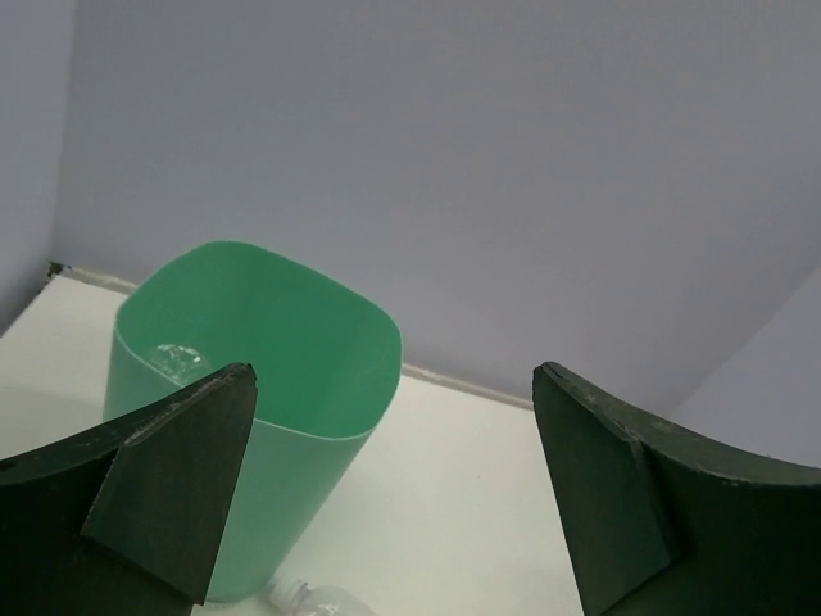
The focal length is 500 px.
Given the gripper's current pointing direction, how far ahead of the fingertips is the white cap in m? Answer in JSON. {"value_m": 0.011}
Should the hand be moved left or right to match up with the white cap? Answer in JSON. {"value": "left"}
